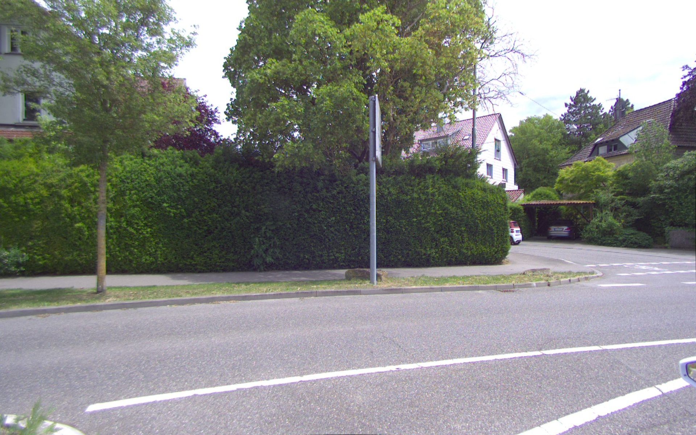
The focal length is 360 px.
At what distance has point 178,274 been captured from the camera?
34.0ft

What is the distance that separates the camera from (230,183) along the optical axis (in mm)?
11408

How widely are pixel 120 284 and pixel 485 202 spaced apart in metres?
12.1

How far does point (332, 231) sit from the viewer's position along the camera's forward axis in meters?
12.2

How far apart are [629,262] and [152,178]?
1766 cm

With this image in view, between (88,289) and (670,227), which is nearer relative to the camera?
(88,289)

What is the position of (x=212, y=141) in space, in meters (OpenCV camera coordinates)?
(-5.19, -2.85, 13.42)

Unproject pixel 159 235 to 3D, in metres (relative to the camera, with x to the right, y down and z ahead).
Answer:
(-5.90, 0.45, 11.03)

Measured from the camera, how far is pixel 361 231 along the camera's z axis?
40.7 feet

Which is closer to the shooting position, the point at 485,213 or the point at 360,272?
the point at 360,272

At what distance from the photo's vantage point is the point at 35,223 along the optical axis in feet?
34.0

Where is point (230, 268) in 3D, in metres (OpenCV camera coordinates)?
(-3.87, 1.50, 11.47)

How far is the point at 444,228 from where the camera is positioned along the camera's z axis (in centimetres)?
1315

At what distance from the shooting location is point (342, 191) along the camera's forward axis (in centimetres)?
1234

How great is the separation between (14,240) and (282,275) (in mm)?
7775

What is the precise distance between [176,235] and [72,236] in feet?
9.36

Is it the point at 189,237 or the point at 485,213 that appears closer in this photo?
the point at 189,237

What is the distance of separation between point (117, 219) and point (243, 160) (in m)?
4.12

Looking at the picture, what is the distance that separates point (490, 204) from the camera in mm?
13644

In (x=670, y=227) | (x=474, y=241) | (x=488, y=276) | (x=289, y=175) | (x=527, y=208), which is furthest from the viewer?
(x=527, y=208)

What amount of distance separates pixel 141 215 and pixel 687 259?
2167 cm

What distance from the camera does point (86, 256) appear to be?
1058 centimetres

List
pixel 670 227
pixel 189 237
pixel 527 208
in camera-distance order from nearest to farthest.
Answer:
1. pixel 189 237
2. pixel 670 227
3. pixel 527 208
